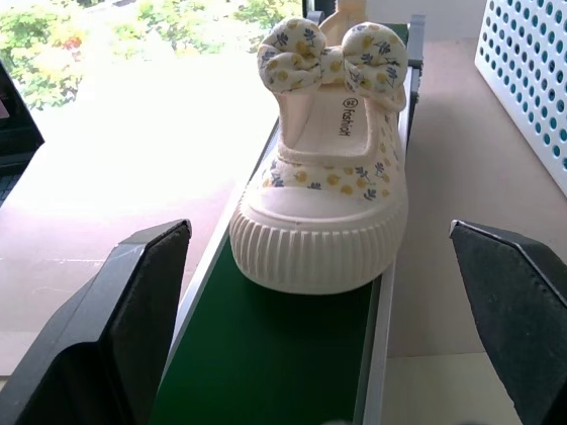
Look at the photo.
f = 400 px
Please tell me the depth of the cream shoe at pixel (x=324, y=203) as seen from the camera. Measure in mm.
144 millimeters
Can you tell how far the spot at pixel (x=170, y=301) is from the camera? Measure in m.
0.087 meters
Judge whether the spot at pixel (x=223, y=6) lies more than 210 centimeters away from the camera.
no
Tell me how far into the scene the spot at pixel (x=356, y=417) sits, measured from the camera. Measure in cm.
11.6 centimeters
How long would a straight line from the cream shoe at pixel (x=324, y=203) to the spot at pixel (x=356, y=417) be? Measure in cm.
7.0 centimeters
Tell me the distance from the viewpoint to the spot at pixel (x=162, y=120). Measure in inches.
15.9 inches
